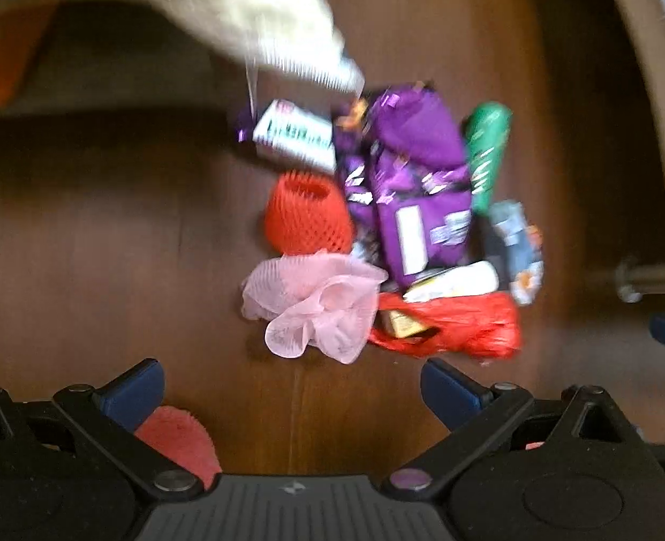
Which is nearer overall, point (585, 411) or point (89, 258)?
point (585, 411)

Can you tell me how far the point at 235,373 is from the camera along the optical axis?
16.17 inches

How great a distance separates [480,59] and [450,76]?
2.61 inches

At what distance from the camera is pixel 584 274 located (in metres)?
0.492

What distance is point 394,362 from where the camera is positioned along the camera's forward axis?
0.435 metres

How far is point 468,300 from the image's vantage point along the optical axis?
1.259 feet

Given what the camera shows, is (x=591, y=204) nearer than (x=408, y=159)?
No

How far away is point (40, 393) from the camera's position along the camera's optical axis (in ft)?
1.226

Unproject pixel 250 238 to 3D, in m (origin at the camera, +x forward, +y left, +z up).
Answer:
(0.418, 0.087, 0.034)

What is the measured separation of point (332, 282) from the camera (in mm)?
311

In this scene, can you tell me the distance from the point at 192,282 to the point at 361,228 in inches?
7.28

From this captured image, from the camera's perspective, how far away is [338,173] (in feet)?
1.273

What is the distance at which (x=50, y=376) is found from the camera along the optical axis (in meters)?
0.377

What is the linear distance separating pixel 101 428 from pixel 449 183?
0.372 meters

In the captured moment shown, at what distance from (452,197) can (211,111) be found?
0.912ft

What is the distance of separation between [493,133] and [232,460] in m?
0.482

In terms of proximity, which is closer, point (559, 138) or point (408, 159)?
point (408, 159)

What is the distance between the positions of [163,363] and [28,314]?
18.5 centimetres

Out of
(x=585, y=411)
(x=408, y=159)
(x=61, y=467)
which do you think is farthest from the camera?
(x=408, y=159)

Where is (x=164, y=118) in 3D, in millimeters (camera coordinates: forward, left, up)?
(405, 188, 174)

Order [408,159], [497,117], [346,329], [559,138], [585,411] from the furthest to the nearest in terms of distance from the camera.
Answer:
[559,138] > [497,117] > [408,159] > [346,329] > [585,411]

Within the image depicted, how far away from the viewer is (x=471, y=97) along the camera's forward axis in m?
0.469

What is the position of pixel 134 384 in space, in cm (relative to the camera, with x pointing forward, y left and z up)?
(11.0, 6.1, -3.6)
